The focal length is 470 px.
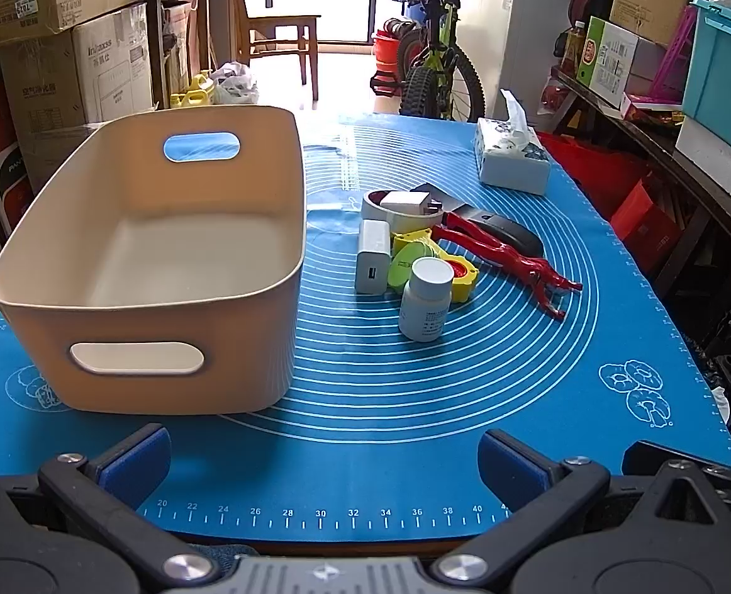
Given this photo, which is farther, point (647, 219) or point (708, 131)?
point (647, 219)

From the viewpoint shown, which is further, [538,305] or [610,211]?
[610,211]

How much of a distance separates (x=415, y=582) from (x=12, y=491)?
82mm

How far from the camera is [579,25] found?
3.897 ft

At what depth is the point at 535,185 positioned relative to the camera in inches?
23.12

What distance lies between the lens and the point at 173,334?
0.749 ft

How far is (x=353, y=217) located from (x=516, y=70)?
135.1 cm

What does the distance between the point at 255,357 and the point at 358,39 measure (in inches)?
133.62

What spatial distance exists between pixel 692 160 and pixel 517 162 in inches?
23.50

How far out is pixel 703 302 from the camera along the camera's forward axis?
0.86 m

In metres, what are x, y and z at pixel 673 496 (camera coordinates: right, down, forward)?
(0.066, 0.041, 0.077)

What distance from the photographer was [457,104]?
1.74 metres

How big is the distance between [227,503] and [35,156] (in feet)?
3.82

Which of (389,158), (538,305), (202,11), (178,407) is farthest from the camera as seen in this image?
(202,11)

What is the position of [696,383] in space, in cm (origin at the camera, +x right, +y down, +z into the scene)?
(32.2, 7.8, 36.6)

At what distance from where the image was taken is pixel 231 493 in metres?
0.26

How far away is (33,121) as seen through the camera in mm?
900

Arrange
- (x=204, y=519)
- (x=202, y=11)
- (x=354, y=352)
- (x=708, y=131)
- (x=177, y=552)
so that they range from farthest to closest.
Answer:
1. (x=202, y=11)
2. (x=708, y=131)
3. (x=354, y=352)
4. (x=204, y=519)
5. (x=177, y=552)

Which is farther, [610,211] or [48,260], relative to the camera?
[610,211]

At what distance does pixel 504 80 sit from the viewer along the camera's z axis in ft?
5.02

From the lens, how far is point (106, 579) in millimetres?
48

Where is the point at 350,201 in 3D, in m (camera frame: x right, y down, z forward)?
(-0.017, -0.111, 0.534)

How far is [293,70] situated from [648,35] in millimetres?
2014
